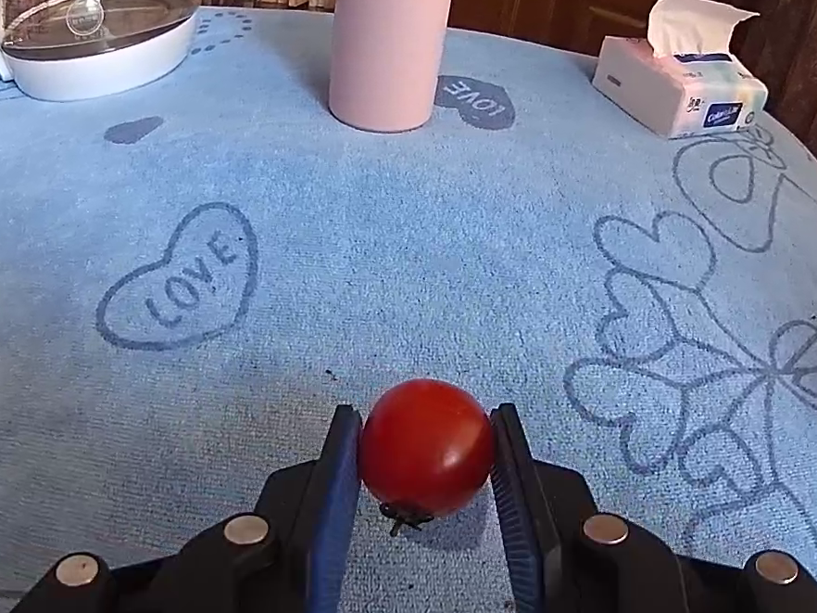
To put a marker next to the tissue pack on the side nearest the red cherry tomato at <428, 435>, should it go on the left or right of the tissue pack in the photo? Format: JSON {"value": "left"}
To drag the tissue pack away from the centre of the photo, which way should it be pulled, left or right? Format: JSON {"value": "right"}
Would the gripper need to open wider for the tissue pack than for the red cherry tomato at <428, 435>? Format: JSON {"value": "yes"}
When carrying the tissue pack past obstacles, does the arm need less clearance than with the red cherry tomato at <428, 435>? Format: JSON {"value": "no"}
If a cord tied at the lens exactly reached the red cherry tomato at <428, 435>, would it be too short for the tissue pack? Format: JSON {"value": "yes"}
